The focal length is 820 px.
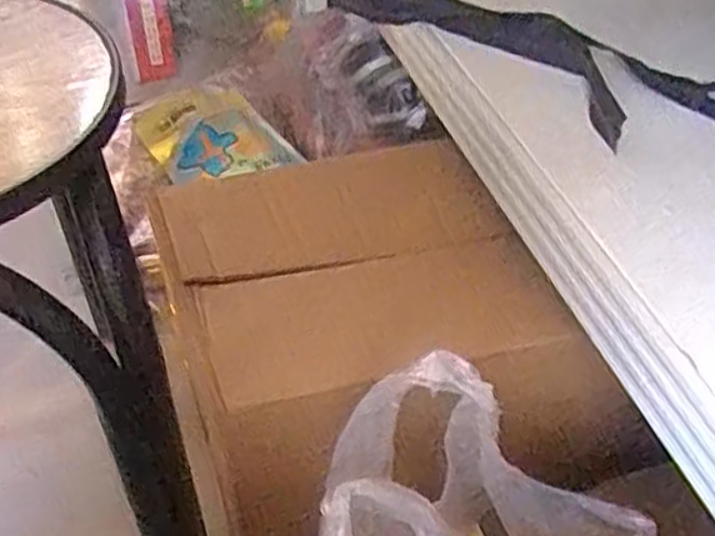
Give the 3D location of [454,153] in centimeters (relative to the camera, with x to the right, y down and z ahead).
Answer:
(8.4, -10.1, 74.3)

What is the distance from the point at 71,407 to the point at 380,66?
1.531 feet

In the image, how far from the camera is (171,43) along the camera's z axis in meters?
1.27

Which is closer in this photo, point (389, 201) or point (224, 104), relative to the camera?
point (389, 201)

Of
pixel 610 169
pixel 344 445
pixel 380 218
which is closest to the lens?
pixel 344 445

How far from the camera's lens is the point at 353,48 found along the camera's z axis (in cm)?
86.3

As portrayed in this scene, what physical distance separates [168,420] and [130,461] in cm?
3.6

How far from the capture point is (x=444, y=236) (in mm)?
685

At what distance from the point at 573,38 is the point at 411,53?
5.64 inches

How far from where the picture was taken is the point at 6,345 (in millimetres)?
886

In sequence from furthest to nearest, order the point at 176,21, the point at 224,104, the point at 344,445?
the point at 176,21
the point at 224,104
the point at 344,445

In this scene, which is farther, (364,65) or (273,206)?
(364,65)

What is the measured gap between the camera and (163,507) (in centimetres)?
51.6

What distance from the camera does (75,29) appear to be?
1.719ft

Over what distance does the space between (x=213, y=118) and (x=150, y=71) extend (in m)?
0.38

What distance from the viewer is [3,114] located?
0.46 m

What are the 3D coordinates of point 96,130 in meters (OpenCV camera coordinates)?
(-0.148, -0.078, 0.458)

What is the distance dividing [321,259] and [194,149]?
1.137ft

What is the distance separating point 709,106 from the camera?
621 millimetres

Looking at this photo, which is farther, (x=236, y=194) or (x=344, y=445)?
(x=236, y=194)

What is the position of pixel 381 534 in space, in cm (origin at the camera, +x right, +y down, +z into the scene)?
(1.9, 20.9, 63.3)

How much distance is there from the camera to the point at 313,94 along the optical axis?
3.085 ft

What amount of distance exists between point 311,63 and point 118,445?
0.54m
